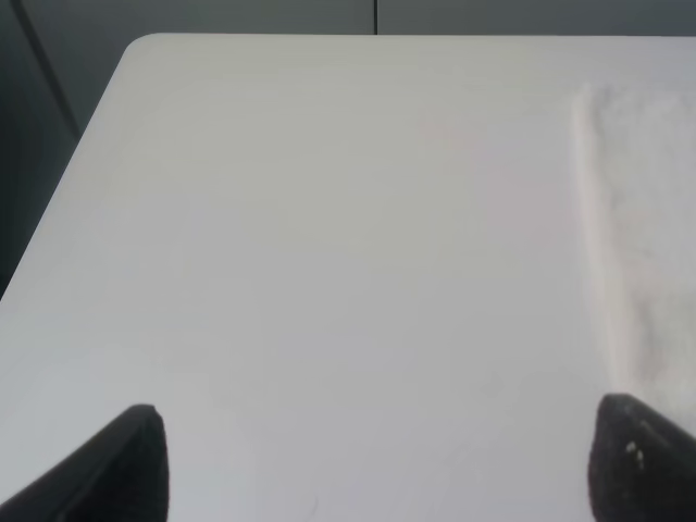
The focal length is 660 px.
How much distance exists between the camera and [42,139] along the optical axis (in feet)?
3.087

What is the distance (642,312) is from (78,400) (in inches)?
14.22

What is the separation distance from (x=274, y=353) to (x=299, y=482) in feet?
0.282

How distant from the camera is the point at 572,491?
0.364 m

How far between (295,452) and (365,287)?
4.97 inches

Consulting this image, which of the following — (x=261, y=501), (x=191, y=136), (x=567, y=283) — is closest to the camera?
(x=261, y=501)

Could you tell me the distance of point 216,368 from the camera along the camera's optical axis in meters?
0.421

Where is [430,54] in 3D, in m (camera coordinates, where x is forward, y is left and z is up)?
(0.634, -0.079, 0.193)

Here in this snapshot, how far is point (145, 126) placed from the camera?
0.581 metres

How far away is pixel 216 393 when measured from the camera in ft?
1.343

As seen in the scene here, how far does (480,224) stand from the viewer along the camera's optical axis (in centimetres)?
49.3

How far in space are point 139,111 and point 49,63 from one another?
32.4 centimetres

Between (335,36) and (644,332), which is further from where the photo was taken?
(335,36)

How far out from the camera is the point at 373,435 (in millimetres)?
388

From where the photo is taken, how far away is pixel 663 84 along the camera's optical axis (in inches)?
23.27

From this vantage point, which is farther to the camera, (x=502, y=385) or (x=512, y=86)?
(x=512, y=86)

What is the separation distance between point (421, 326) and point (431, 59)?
30.6 centimetres

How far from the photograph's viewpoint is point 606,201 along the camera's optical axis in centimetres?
50.1

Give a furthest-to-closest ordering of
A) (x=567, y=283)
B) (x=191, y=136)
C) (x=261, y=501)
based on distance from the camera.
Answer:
(x=191, y=136) > (x=567, y=283) > (x=261, y=501)

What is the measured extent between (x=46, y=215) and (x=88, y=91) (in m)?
0.405

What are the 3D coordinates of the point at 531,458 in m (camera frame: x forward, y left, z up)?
(0.377, -0.104, -0.113)

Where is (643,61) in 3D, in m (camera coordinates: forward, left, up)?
(0.614, -0.272, 0.180)
